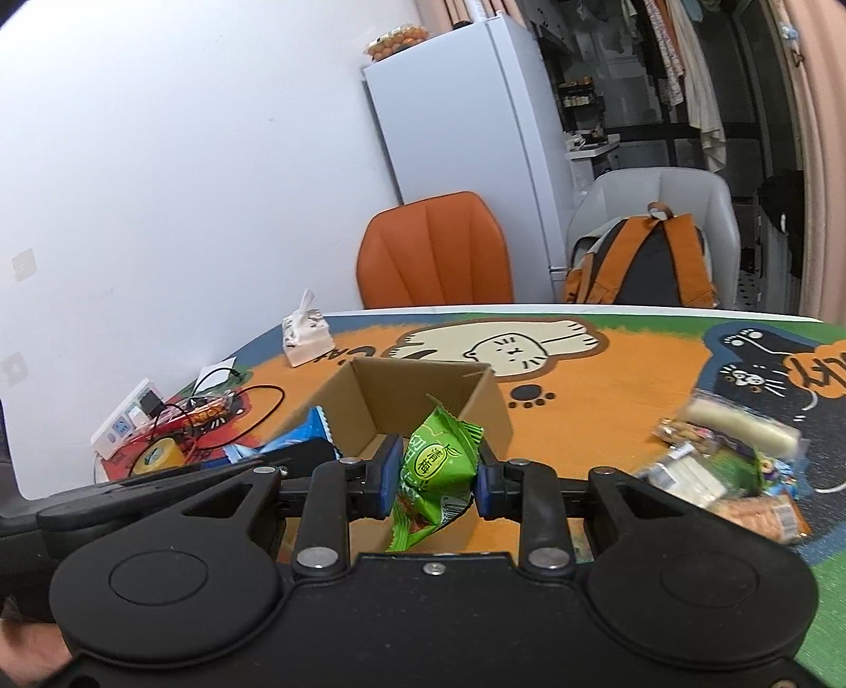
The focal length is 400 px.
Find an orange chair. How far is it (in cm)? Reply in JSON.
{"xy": [434, 254], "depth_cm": 123.9}
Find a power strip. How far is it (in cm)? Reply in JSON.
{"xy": [125, 421], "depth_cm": 59.1}
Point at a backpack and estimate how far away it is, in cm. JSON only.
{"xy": [645, 265], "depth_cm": 74.9}
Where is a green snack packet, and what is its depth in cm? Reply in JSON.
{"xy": [437, 466], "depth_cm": 12.4}
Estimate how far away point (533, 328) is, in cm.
58.0
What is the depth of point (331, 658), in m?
0.036
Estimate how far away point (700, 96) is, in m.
1.581
